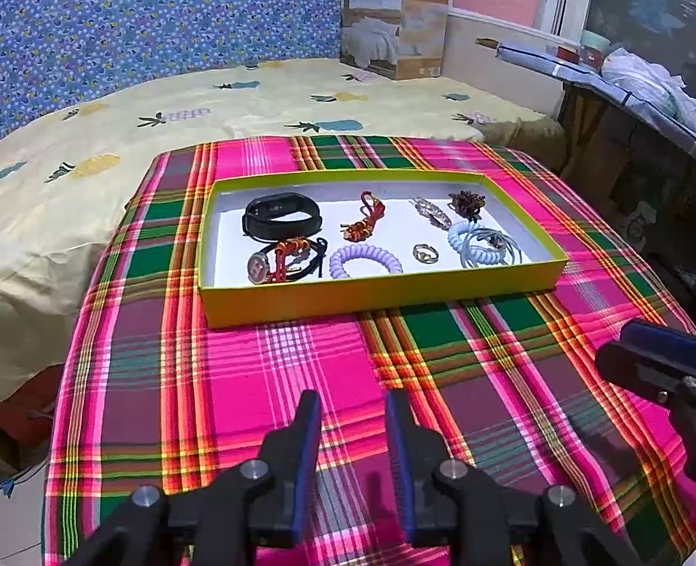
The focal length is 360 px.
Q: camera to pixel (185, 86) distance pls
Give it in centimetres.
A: Around 103.4 cm.
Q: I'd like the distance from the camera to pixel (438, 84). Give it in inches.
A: Around 52.7 in.
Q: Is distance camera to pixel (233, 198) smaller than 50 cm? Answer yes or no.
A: Yes.
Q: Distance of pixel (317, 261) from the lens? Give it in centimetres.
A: Around 26.7 cm.
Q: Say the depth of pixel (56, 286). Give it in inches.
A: Around 15.1 in.
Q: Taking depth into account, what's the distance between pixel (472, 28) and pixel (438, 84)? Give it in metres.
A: Around 0.328 m.
